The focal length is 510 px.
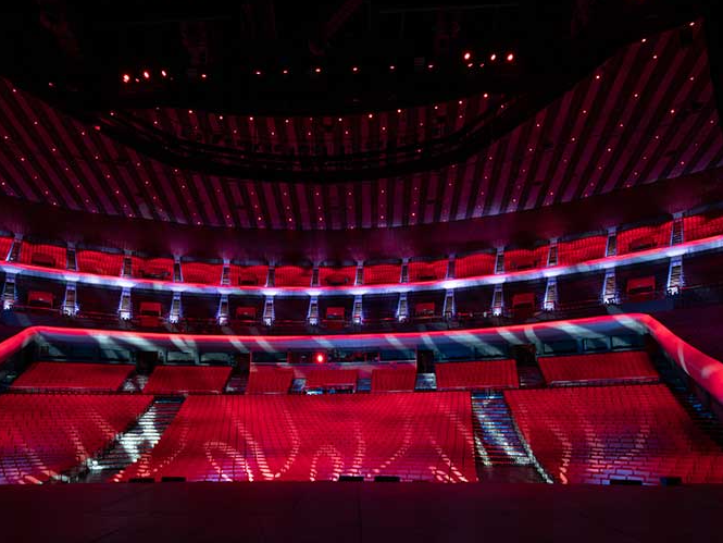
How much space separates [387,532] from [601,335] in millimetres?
23701

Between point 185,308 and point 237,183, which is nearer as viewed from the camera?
point 237,183

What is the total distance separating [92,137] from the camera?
17095 mm

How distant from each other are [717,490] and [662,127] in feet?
52.9

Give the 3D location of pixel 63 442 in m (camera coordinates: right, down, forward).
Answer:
(-9.11, 5.22, 14.89)

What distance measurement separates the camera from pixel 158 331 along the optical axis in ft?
78.0

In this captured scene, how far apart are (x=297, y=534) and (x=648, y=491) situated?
11.5 ft

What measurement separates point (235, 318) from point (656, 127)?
20.9 m

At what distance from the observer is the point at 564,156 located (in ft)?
64.0

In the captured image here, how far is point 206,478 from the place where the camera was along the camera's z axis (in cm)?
1320

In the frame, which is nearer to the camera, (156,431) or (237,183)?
(156,431)

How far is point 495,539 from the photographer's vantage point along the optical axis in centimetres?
262

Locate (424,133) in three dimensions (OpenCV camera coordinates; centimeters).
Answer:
(207, -462, 1754)

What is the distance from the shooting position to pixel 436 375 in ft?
80.9

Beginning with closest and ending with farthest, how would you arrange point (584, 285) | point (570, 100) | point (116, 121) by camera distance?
point (116, 121) → point (570, 100) → point (584, 285)

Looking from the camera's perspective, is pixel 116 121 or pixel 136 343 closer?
pixel 116 121

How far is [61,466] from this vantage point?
13.5 m

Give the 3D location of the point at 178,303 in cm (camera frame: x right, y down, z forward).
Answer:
(-1011, 176, 2750)

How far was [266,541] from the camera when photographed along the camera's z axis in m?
2.51

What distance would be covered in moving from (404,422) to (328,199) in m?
10.1

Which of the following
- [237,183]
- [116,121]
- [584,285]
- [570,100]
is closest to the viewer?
[116,121]

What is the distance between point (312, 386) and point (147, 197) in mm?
11625

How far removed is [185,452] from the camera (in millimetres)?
15381
